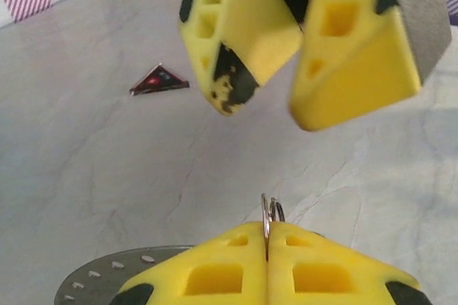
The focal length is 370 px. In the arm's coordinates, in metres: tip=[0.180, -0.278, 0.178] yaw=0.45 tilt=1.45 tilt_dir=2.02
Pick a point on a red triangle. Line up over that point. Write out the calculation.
Red triangle: at (160, 79)
Where the gripper would land: below the picture
Error right in the picture ≈ -0.131 m
Error up in the picture ≈ 0.340 m
Picture right, in the arm's axes = (cos(yaw), sin(yaw)) = (cos(0.45), sin(0.45)) = (0.900, 0.435)
Picture up, in the arm's axes = (-sin(yaw), cos(yaw)) = (-0.435, 0.900)
Move = error right × picture right + error up × picture up = -0.131 × (0.900, 0.435) + 0.340 × (-0.435, 0.900) = (-0.266, 0.249) m
New position = tip + move = (0.180, -0.278) + (-0.266, 0.249) = (-0.086, -0.029) m
Length of the move = √((-0.266)² + 0.249²) = 0.364 m
Lined up before the move (within 0.02 m)? 0.364 ≥ 0.02, so no
